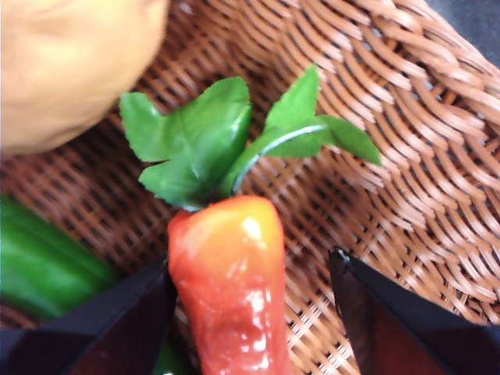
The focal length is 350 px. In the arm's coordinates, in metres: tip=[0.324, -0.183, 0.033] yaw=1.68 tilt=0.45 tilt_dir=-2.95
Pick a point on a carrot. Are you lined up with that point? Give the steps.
Carrot: pixel (230, 288)
Spot straight below the gripper: (257, 256)
Gap right in the picture ≈ -0.005 m
Gap up in the picture ≈ -0.002 m
Picture right, in the arm's axes = (cos(yaw), sin(yaw)) = (cos(1.68), sin(1.68)) = (-0.109, 0.994)
Picture up, in the arm's axes = (-sin(yaw), cos(yaw)) = (-0.994, -0.109)
Move = gap right × picture right + gap up × picture up = -0.005 × (-0.109, 0.994) + (-0.002) × (-0.994, -0.109) = (0.003, -0.005) m
Goal = tip + move = (0.324, -0.183) + (0.003, -0.005) = (0.327, -0.188) m
Distance to move = √(0.003² + (-0.005)²) = 0.006 m
Lined up (within 0.02 m)? 0.006 < 0.02, so yes
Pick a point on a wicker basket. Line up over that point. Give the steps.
Wicker basket: pixel (405, 141)
Spot straight below the gripper: (257, 256)
Gap right in the picture ≈ 0.052 m
Gap up in the picture ≈ 0.042 m
Picture right, in the arm's axes = (cos(yaw), sin(yaw)) = (cos(1.68), sin(1.68)) = (-0.109, 0.994)
Picture up, in the arm's axes = (-sin(yaw), cos(yaw)) = (-0.994, -0.109)
Move = gap right × picture right + gap up × picture up = 0.052 × (-0.109, 0.994) + 0.042 × (-0.994, -0.109) = (-0.047, 0.047) m
Goal = tip + move = (0.324, -0.183) + (-0.047, 0.047) = (0.277, -0.136) m
Distance to move = √((-0.047)² + 0.047²) = 0.066 m
Lined up already (within 0.02 m)? 0.066 ≥ 0.02, so no
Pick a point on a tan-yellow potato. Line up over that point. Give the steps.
Tan-yellow potato: pixel (70, 62)
Spot straight below the gripper: (257, 256)
Gap right in the picture ≈ -0.050 m
Gap up in the picture ≈ 0.060 m
Picture right, in the arm's axes = (cos(yaw), sin(yaw)) = (cos(1.68), sin(1.68)) = (-0.109, 0.994)
Picture up, in the arm's axes = (-sin(yaw), cos(yaw)) = (-0.994, -0.109)
Move = gap right × picture right + gap up × picture up = -0.050 × (-0.109, 0.994) + 0.060 × (-0.994, -0.109) = (-0.054, -0.056) m
Goal = tip + move = (0.324, -0.183) + (-0.054, -0.056) = (0.270, -0.239) m
Distance to move = √((-0.054)² + (-0.056)²) = 0.078 m
Lined up already (within 0.02 m)? 0.078 ≥ 0.02, so no
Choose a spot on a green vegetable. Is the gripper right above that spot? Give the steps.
Green vegetable: pixel (46, 266)
Spot straight below the gripper: (257, 256)
Gap right in the picture ≈ -0.068 m
Gap up in the picture ≈ 0.001 m
Picture right, in the arm's axes = (cos(yaw), sin(yaw)) = (cos(1.68), sin(1.68)) = (-0.109, 0.994)
Picture up, in the arm's axes = (-sin(yaw), cos(yaw)) = (-0.994, -0.109)
Move = gap right × picture right + gap up × picture up = -0.068 × (-0.109, 0.994) + 0.001 × (-0.994, -0.109) = (0.006, -0.068) m
Goal = tip + move = (0.324, -0.183) + (0.006, -0.068) = (0.330, -0.251) m
Distance to move = √(0.006² + (-0.068)²) = 0.068 m
Lined up (within 0.02 m)? 0.068 ≥ 0.02, so no
